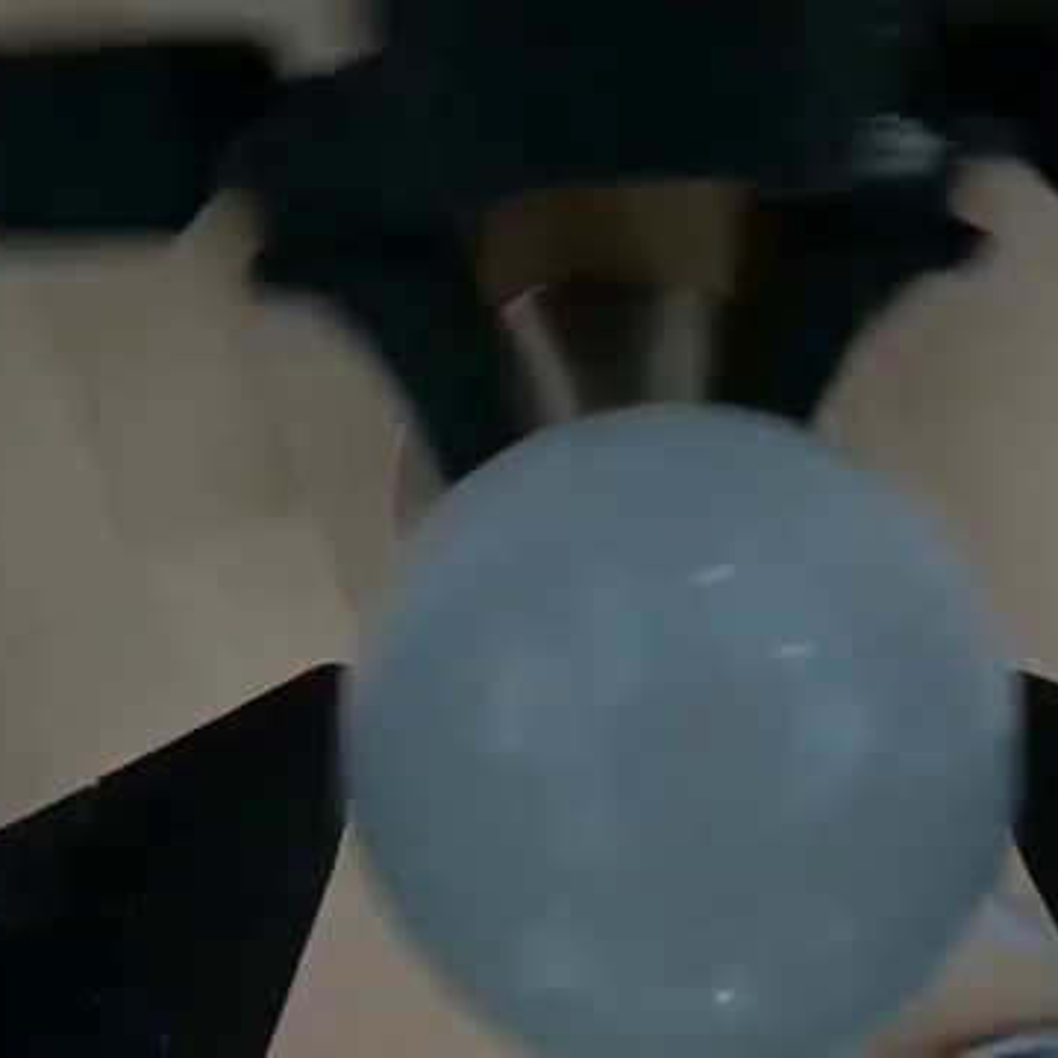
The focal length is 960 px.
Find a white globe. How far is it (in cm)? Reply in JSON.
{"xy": [683, 733], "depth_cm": 8.8}
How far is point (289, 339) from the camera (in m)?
0.209
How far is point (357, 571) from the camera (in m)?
0.222
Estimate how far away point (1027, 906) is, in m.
0.249
